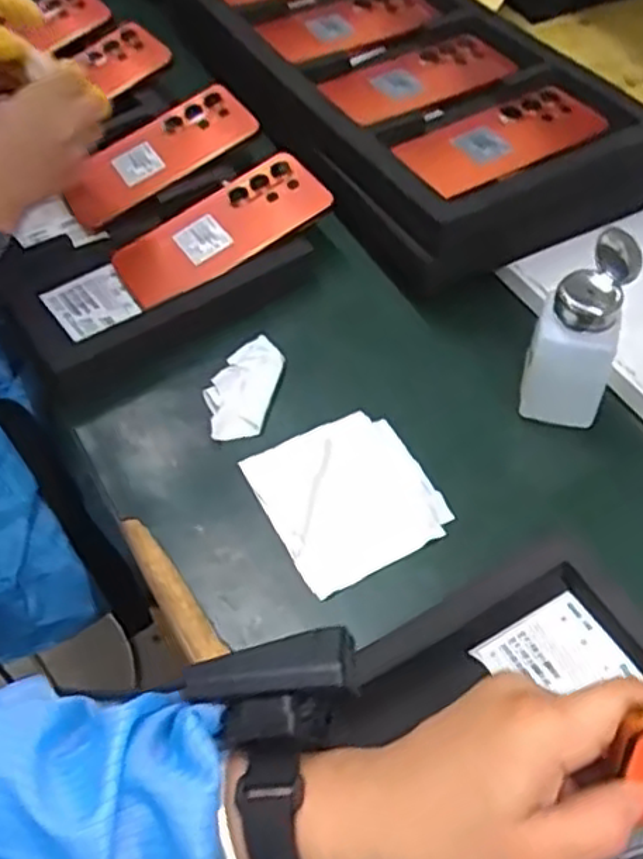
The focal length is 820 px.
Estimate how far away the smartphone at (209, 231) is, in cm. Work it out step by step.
Opposite edges: (127, 290), (314, 176)
Actual size across the view ≈ 16.8 cm
Apparent size = sqrt((314 - 127)^2 + (290 - 176)^2) = 219 px
Distance = focal length * actual size / apparent size = 820 * 16.8 / 219 = 62.9 cm
